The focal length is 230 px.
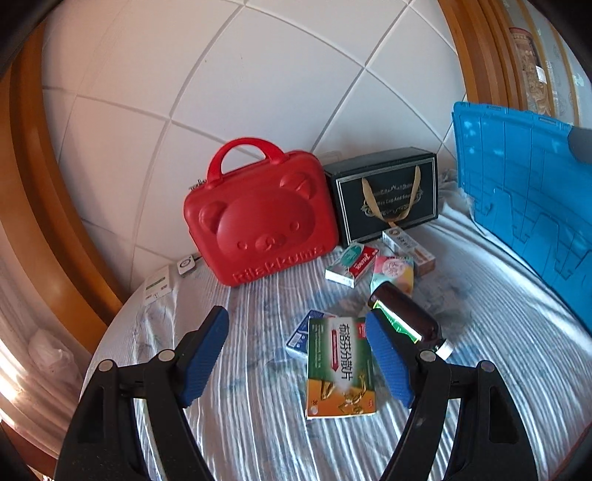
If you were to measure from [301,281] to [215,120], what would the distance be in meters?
0.474

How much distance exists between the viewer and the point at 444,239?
43.6 cm

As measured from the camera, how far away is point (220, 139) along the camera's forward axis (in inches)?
21.46

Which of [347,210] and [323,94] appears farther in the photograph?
[323,94]

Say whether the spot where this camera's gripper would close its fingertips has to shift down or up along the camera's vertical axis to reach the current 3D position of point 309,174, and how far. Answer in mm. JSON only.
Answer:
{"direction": "up", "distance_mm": 172}

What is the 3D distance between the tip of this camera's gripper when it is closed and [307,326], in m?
0.217

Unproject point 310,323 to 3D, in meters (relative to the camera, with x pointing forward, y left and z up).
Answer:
(0.303, -0.022, -0.101)

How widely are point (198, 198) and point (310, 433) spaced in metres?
0.415

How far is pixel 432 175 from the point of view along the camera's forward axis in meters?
0.444

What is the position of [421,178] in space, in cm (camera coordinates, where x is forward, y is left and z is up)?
(44.3, -29.0, 16.3)

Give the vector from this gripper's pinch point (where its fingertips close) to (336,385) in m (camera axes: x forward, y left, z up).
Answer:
(0.107, -0.051, -0.129)

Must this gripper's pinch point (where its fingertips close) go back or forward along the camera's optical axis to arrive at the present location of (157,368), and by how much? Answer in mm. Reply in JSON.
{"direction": "back", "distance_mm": 66}

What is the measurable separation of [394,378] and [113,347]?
0.662m

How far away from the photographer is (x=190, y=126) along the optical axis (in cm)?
50.6

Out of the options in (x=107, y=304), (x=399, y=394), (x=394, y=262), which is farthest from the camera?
(x=107, y=304)

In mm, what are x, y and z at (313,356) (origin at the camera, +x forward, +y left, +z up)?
(268, -25, -135)

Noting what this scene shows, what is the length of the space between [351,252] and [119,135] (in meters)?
0.717

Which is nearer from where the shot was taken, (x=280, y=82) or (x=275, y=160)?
(x=275, y=160)

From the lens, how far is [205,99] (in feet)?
1.565

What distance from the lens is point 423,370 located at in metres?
0.066

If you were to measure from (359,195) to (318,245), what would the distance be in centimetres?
13.5

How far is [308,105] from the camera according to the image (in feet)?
1.777

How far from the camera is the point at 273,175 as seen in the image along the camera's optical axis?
0.387 meters

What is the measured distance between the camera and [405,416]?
198 millimetres

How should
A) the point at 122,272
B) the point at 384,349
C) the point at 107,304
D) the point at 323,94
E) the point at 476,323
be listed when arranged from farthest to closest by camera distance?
the point at 122,272 → the point at 107,304 → the point at 323,94 → the point at 476,323 → the point at 384,349

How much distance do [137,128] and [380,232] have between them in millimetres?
716

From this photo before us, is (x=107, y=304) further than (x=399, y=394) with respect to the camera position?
Yes
